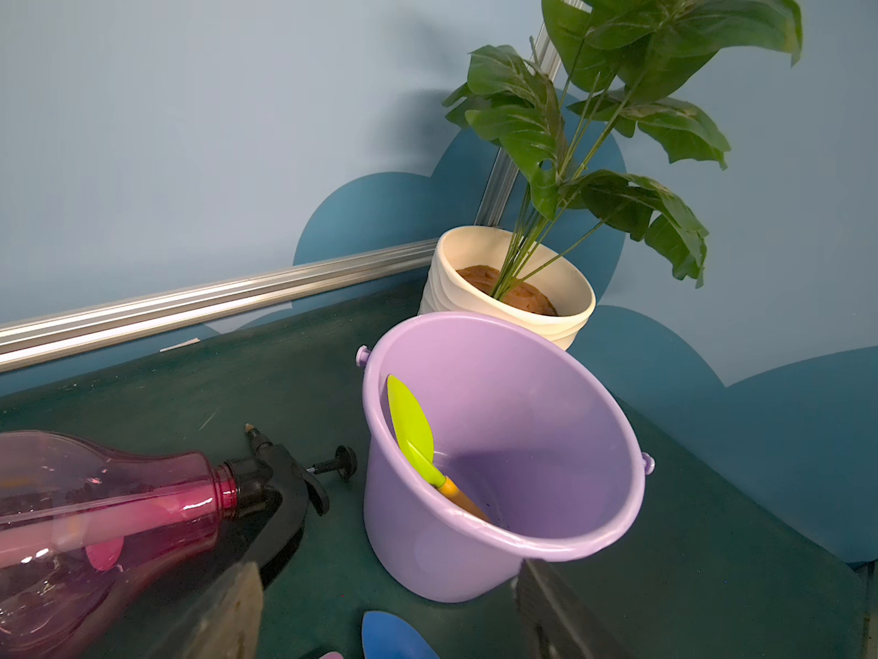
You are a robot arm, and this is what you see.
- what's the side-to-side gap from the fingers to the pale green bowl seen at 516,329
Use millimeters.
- pale green bowl not found
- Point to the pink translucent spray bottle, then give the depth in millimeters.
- 40,525, 208 mm
